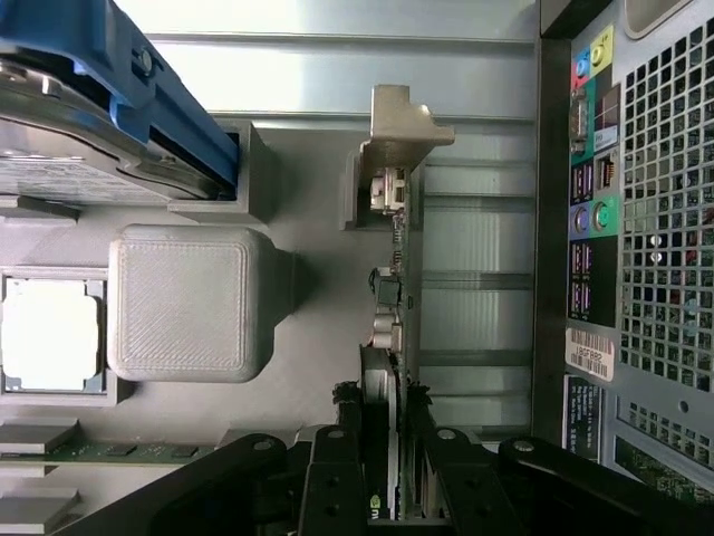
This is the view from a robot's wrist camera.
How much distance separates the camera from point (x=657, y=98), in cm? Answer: About 15.1 centimeters from the camera.
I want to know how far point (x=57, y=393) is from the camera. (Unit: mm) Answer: Maybe 204 millimeters.
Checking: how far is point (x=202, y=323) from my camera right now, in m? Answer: The camera is 0.076 meters from point (x=202, y=323).
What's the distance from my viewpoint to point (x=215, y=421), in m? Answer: 0.217 meters, roughly.
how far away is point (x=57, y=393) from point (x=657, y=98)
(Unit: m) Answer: approx 0.277 meters
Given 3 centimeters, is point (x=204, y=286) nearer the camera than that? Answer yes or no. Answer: No.
